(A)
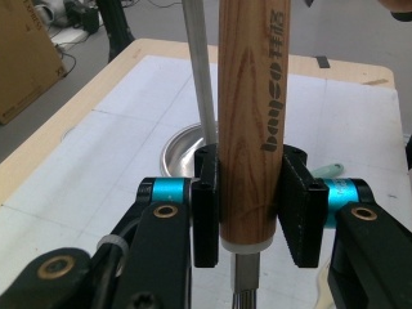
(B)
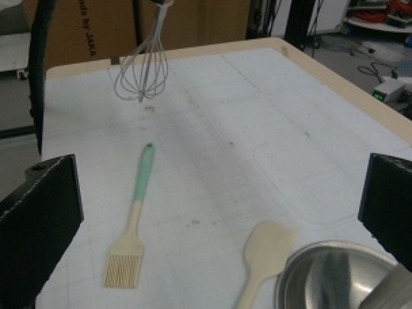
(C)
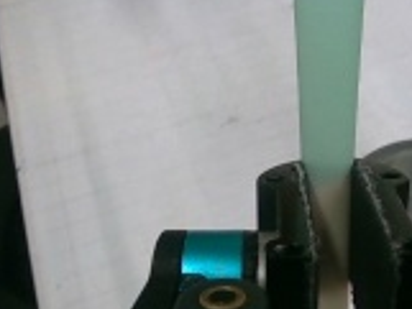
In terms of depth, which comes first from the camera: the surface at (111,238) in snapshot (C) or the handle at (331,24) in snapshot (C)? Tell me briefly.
Should be the handle at (331,24) in snapshot (C).
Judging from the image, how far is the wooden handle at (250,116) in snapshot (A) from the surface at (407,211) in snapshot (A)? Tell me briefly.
They're about 34.4 cm apart.
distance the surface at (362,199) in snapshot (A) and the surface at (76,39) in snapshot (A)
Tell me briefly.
Just about 234.6 cm.
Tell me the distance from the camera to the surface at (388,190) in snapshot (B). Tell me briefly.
Close to 8.6 cm.
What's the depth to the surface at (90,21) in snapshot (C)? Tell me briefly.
Approximately 52.2 cm.
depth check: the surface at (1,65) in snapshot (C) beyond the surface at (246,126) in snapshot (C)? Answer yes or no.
yes
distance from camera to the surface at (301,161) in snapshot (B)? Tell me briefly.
It's about 40.4 cm away.
